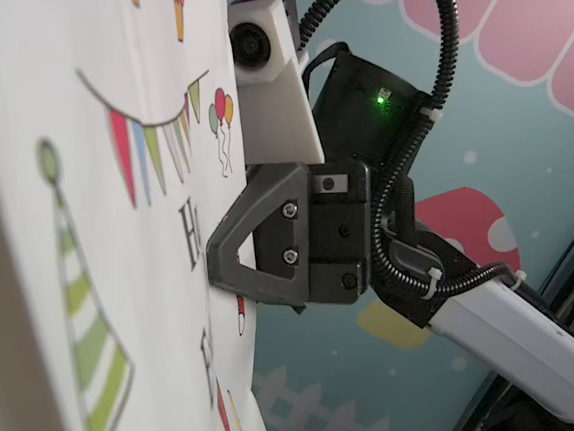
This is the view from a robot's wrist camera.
Check: point (480, 111) nearer than 300 millimetres to camera? (Y/N) N.
Point (211, 43): less than 100 millimetres from camera? (Y/N) N.
Q: distance between point (211, 43) and point (480, 111) (millimeters)? Tell me briefly. ~547 millimetres
